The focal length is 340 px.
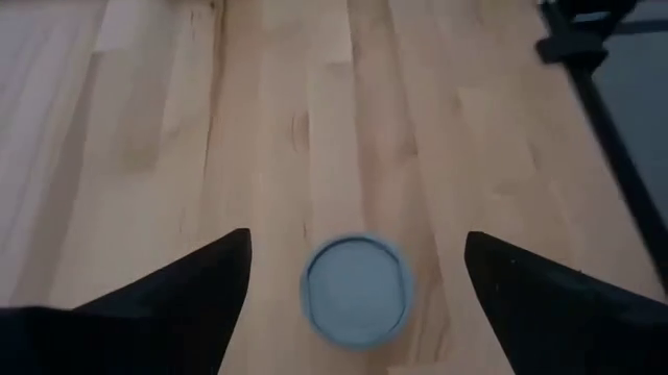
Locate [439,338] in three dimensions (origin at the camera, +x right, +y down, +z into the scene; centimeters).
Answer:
(7.1, 10.1, 23.0)

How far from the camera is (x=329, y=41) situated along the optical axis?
0.35 meters

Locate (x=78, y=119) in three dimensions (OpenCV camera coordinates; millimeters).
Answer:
(-253, -70, 328)

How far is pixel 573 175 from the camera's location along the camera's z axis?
0.898ft

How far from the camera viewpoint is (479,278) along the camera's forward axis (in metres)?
0.10

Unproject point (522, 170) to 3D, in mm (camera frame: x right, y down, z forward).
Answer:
(154, -17, 278)

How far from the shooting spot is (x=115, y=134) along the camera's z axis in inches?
12.50

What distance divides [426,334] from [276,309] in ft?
0.35

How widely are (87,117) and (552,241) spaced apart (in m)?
0.43

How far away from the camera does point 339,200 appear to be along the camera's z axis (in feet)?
0.91

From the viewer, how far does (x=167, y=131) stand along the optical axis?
315mm

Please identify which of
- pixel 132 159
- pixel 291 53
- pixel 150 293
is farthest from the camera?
pixel 291 53

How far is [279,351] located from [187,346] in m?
0.18

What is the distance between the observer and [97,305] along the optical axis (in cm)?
6.0

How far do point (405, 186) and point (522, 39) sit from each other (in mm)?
209

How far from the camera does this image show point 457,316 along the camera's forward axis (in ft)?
0.77

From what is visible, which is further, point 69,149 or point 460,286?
point 69,149

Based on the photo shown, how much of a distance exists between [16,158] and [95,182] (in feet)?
0.30

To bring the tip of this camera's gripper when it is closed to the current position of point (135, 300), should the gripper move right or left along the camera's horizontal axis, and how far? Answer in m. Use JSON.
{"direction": "left", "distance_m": 0.046}

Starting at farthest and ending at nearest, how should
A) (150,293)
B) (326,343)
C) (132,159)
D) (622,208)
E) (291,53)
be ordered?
(291,53)
(132,159)
(622,208)
(326,343)
(150,293)

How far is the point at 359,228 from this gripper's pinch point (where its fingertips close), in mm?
156

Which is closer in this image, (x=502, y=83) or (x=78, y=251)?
(x=78, y=251)

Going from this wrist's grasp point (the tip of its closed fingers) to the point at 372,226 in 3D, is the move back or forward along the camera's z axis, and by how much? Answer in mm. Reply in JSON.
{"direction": "forward", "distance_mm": 156}

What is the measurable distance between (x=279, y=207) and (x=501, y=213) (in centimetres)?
17.7

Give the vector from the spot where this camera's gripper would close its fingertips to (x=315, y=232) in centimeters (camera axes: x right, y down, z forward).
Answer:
(-2.7, 1.4, 15.6)

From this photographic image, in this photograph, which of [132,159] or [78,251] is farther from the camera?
[132,159]

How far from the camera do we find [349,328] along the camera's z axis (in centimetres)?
18.7
